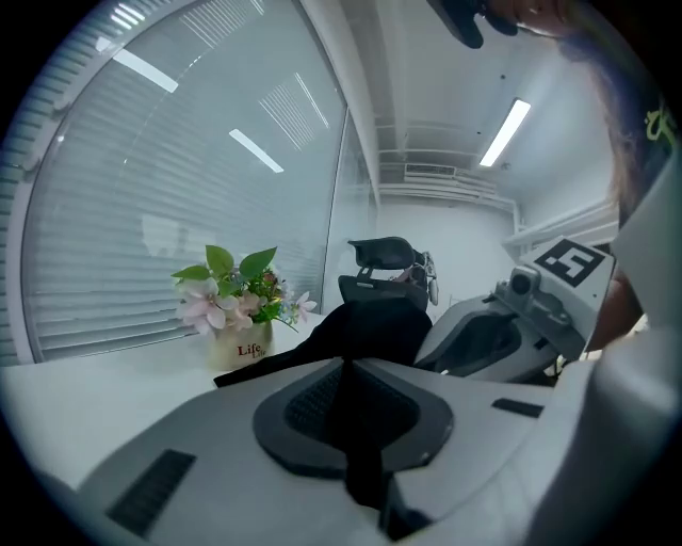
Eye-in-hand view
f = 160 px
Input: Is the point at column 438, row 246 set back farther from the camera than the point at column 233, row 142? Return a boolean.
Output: True
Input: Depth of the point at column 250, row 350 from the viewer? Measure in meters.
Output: 0.233 m
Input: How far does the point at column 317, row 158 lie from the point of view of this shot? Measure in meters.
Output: 0.750 m
